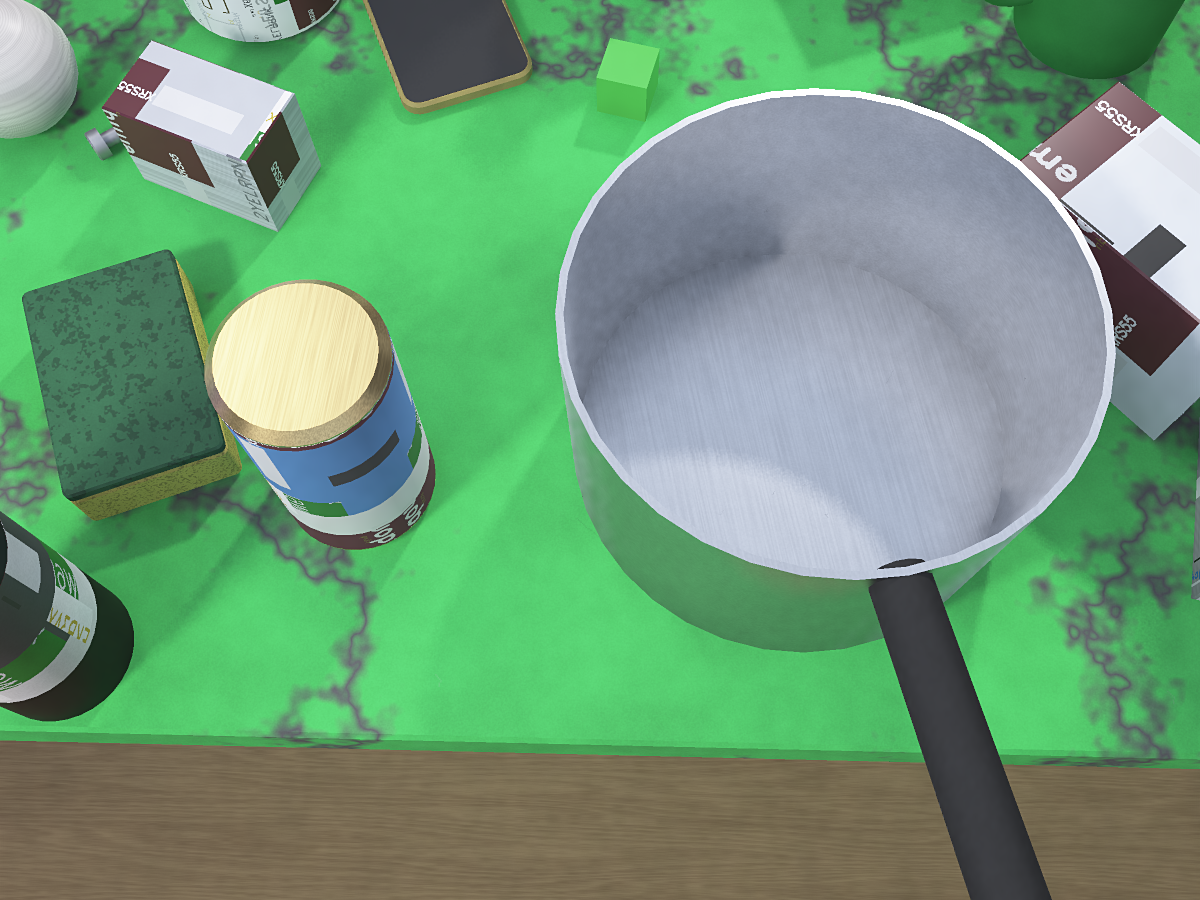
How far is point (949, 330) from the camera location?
554mm

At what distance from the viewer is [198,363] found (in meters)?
0.520

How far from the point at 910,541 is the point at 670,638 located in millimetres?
111

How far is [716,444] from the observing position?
0.533 m

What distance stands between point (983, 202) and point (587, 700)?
0.846ft

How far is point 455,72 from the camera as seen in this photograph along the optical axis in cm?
60.9

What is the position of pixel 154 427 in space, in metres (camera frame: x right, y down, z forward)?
(-0.189, -0.010, 0.508)

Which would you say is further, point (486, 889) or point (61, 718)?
point (486, 889)

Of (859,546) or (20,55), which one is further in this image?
(20,55)

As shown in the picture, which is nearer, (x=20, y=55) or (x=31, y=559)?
(x=31, y=559)

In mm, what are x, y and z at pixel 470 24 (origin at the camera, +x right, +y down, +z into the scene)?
(-67, -220, 621)

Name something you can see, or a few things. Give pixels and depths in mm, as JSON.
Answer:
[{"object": "sponge", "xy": [127, 385], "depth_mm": 516}, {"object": "pot", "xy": [836, 395], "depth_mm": 541}]

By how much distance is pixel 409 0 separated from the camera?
62.7cm

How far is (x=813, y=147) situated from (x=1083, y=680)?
247 mm

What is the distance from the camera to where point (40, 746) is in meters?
1.154

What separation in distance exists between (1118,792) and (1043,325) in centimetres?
80.9

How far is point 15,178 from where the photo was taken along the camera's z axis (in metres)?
0.596

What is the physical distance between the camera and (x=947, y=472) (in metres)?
0.526
